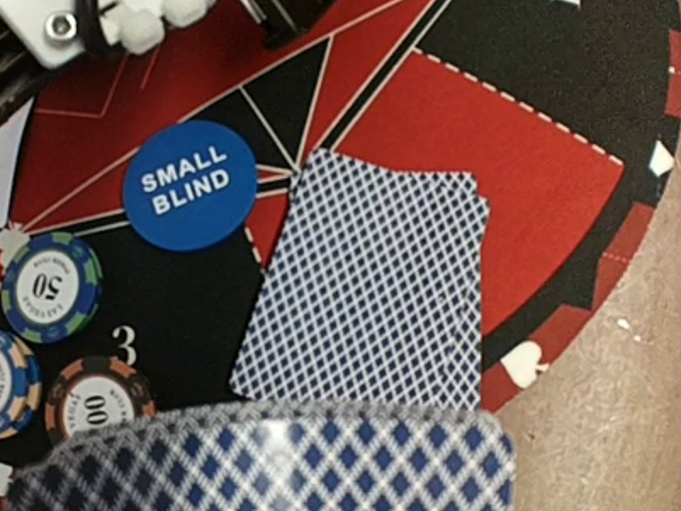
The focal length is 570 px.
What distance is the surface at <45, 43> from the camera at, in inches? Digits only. 3.7
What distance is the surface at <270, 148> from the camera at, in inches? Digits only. 7.7
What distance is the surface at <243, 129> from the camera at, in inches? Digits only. 7.8
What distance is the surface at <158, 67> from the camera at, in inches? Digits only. 8.2
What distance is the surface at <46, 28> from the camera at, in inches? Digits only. 3.6
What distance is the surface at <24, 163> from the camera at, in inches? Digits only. 7.9
